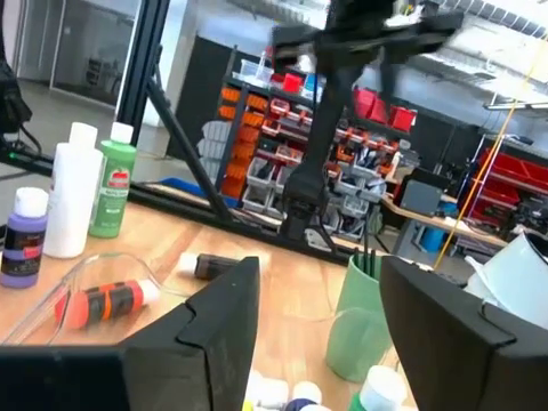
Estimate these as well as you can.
Camera-wise, the spot at (404, 135) or the spot at (30, 66), which is closer? -> the spot at (404, 135)
Camera-wise, the spot at (250, 18) or the spot at (115, 235), which is closer? -> the spot at (115, 235)
Camera-wise, the spot at (518, 21) or the spot at (235, 168), which is closer? -> the spot at (235, 168)
Work out how far the spot at (505, 66) is from the camera's viewpoint. I need it in metres. No need to be exact. -> about 3.7 m
